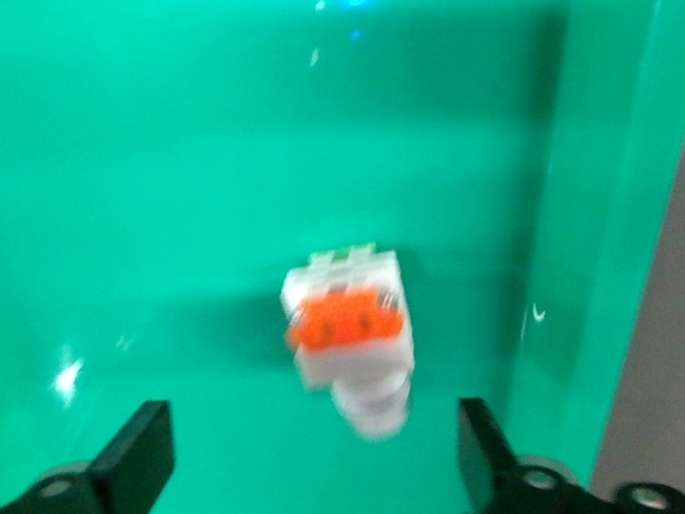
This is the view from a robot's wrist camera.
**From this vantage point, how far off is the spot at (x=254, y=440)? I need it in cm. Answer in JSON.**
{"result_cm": 23.4}

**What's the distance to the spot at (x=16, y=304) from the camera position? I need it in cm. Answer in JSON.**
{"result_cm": 20.2}

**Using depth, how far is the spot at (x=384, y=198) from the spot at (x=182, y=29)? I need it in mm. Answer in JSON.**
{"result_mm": 80}

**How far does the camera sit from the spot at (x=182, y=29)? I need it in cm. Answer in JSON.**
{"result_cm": 15.1}

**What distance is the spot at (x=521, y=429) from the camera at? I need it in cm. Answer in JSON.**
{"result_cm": 20.9}

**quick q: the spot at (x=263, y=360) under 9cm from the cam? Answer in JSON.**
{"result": false}

